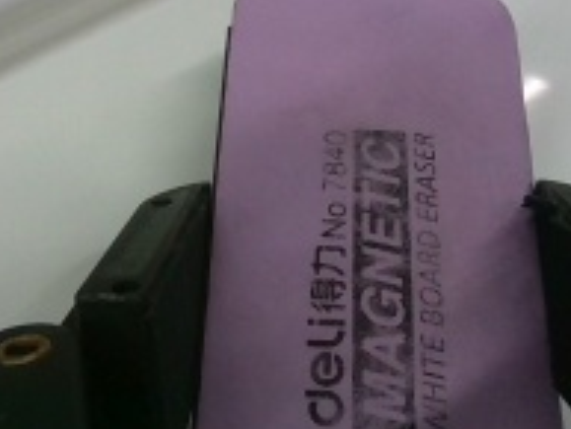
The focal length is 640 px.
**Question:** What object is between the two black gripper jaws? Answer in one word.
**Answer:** Eraser

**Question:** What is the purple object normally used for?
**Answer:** It is normally used for wiping marker off a whiteboard.

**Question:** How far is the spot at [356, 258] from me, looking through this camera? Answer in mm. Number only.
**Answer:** 85

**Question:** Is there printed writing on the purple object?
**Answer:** Yes, there is dark printed writing on it.

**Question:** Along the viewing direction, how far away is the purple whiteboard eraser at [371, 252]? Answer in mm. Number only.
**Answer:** 86

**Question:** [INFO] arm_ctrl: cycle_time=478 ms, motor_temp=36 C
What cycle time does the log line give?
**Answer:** 478 ms

